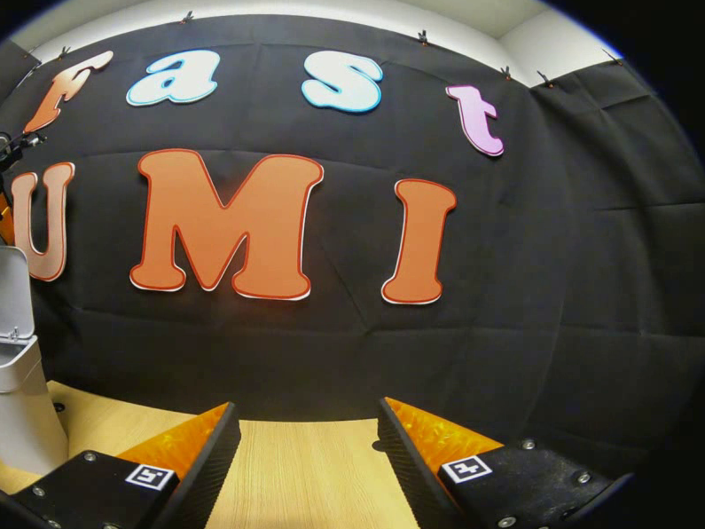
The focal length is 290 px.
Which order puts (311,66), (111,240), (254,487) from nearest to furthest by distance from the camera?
1. (254,487)
2. (111,240)
3. (311,66)

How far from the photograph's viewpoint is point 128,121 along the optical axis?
1.308ft

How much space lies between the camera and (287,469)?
39.9cm

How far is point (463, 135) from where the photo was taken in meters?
0.63

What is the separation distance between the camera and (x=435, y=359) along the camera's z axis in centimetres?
64.0

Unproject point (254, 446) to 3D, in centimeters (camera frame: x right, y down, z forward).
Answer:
(-18.6, 43.4, 45.8)

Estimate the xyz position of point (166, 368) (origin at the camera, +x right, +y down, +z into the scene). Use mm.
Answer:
(-382, 250, 465)

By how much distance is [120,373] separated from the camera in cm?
43.4

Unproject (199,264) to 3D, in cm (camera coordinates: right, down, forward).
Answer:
(-27.5, -0.3, 46.0)

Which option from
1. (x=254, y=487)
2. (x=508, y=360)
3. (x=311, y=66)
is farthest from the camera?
(x=508, y=360)

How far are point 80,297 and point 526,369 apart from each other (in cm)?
124.2

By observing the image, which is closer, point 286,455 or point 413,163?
point 286,455

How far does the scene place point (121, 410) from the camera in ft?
1.38

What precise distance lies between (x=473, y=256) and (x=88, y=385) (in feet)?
3.37

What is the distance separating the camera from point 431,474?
0.07 meters

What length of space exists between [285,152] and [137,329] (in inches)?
19.89

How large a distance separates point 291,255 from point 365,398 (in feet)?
1.34

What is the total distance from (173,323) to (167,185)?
12.05 inches

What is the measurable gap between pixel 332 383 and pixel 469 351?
365 millimetres

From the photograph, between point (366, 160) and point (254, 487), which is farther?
point (366, 160)

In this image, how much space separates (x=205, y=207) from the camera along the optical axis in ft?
1.50

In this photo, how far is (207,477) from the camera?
0.214 ft

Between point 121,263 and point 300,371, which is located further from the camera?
point 300,371
